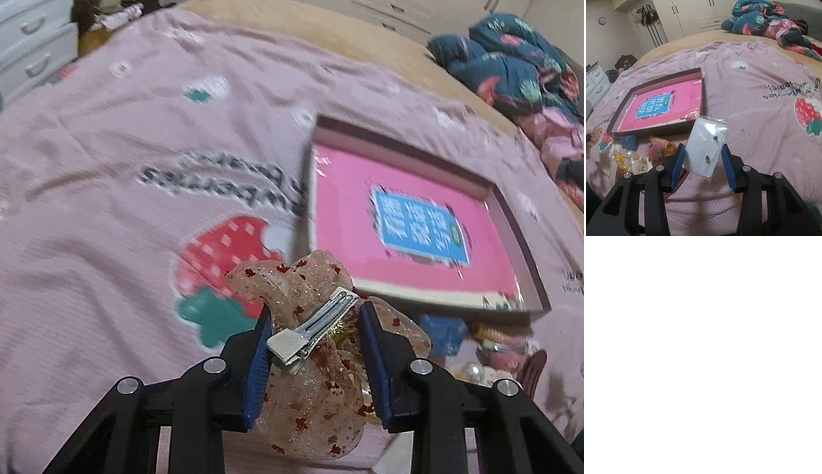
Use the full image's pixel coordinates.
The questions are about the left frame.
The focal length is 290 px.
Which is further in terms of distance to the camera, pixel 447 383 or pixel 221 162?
pixel 221 162

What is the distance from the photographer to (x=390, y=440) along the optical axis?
0.16 metres

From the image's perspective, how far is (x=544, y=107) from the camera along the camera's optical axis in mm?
765

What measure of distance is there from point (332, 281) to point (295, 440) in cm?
7.2

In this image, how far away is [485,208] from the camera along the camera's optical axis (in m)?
0.39

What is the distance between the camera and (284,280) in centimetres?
13.4

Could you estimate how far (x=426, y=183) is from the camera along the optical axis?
0.37 m

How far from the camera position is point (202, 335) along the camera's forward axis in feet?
0.59

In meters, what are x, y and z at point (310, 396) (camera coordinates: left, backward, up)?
(-0.006, -0.095, -0.058)

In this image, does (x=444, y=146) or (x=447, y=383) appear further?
(x=444, y=146)

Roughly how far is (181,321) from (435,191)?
34.9 cm

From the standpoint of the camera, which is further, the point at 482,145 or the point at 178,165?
the point at 482,145

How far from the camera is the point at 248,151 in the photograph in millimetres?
293

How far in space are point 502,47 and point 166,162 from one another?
4.788 ft

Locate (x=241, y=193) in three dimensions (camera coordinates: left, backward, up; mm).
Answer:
(46, -264, 40)

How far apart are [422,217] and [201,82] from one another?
0.34 metres

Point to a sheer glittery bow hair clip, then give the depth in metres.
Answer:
(312, 367), 0.097 metres

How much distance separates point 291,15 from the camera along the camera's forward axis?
881mm

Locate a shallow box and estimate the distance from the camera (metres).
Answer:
(417, 233), 0.298 metres
